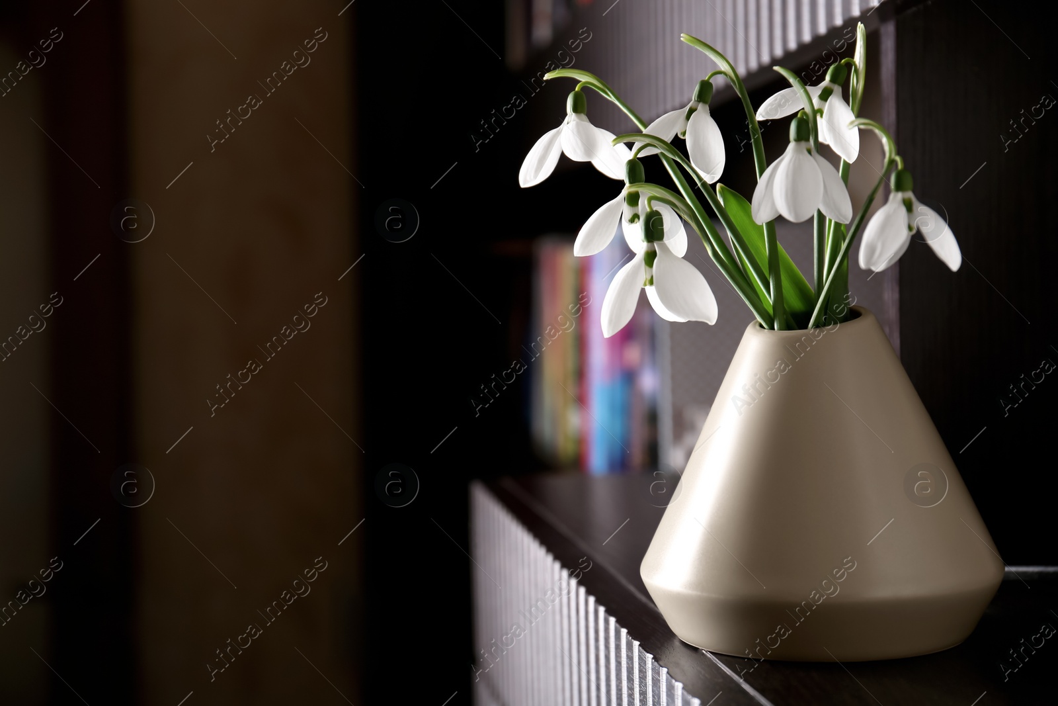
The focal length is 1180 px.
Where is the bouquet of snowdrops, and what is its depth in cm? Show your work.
Pixel: (738, 215)
Opposite edges: (522, 183), (947, 224)
Span in pixels = √((947 - 522)² + (224 - 183)²) = 427 px
True span ≈ 13.6 cm
Distance = focal length × true span / span in pixels = 1180 × 13.6 / 427 = 37.6 cm
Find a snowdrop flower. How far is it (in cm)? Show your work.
Pixel: (658, 284)
Opposite edges: (606, 290), (703, 277)
Span in pixels = √((703 - 606)² + (290 - 277)²) = 98 px
True span ≈ 3.0 cm
Distance = focal length × true span / span in pixels = 1180 × 3.0 / 98 = 36.1 cm
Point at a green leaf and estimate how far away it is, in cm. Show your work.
Pixel: (759, 251)
Opposite edges: (719, 184), (811, 314)
Span in pixels = √((811 - 719)² + (314 - 184)²) = 159 px
True span ≈ 5.4 cm
Distance = focal length × true span / span in pixels = 1180 × 5.4 / 159 = 40.1 cm
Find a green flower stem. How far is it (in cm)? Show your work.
Pixel: (758, 163)
Opposite edges: (715, 49), (785, 319)
Span in pixels = √((785 - 715)² + (319 - 49)²) = 279 px
True span ≈ 9.0 cm
Distance = focal length × true span / span in pixels = 1180 × 9.0 / 279 = 38.1 cm
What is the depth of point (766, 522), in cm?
36.2
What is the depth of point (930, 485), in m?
0.363
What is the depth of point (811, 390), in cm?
37.0
